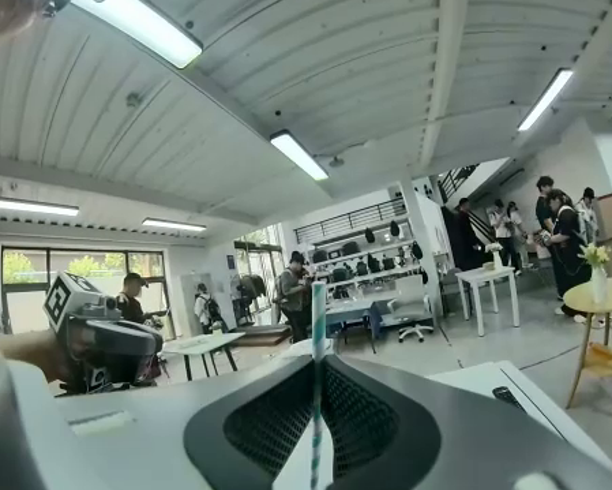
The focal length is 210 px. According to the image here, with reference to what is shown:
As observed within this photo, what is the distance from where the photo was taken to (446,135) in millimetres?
2626

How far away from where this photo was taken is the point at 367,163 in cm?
332.9

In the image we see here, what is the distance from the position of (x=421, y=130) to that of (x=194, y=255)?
5.543m

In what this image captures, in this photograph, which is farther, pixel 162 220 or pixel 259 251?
pixel 259 251

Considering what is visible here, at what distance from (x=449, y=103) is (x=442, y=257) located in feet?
12.522

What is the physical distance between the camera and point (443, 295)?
309.3 cm

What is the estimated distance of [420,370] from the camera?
5.593 feet

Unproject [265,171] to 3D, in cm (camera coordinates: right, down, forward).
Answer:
(-61.4, -109.7, 300.5)

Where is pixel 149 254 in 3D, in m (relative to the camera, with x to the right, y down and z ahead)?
(-3.909, 0.192, 4.550)

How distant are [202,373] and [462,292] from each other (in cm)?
429.1

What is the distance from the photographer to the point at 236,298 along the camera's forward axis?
503.6 cm

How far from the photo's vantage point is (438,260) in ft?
15.234

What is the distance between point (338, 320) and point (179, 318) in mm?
4005

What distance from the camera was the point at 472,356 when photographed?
1.556m

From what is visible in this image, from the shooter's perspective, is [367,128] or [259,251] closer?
[367,128]

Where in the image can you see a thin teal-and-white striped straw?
[316, 324]

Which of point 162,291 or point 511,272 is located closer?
point 511,272

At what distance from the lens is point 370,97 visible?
1.873 meters
